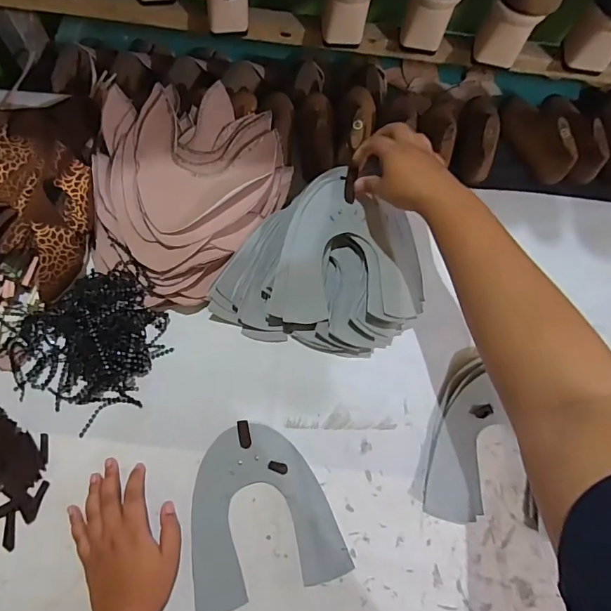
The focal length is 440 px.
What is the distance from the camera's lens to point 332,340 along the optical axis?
499mm

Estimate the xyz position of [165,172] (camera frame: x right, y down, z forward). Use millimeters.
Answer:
(-172, -161, 507)

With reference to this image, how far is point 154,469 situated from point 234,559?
0.120m

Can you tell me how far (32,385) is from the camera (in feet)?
1.510

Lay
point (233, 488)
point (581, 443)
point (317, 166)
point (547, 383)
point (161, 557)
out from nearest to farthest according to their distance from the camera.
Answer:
point (581, 443) → point (547, 383) → point (161, 557) → point (233, 488) → point (317, 166)

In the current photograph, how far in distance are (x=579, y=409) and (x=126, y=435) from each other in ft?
1.332

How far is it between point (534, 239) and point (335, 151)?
270 millimetres

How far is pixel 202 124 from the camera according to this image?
0.521 meters

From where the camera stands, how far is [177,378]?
0.486 metres

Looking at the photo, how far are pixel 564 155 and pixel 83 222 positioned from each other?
58.8 cm

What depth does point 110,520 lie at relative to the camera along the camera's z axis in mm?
406

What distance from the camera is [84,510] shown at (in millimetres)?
421

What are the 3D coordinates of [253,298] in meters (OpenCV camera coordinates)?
(-0.064, -0.009, 0.504)

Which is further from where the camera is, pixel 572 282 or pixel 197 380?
pixel 572 282

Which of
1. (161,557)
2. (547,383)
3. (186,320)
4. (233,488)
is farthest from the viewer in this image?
(186,320)

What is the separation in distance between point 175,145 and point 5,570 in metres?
0.489

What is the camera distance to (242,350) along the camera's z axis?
50.3 cm

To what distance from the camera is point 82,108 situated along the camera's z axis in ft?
1.808

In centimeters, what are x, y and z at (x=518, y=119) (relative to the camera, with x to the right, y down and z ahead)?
(26.9, -24.2, 60.2)

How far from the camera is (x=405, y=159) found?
1.455ft

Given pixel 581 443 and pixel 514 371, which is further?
pixel 514 371

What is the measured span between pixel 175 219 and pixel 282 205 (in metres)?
0.133

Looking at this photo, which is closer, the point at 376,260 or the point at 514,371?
the point at 514,371
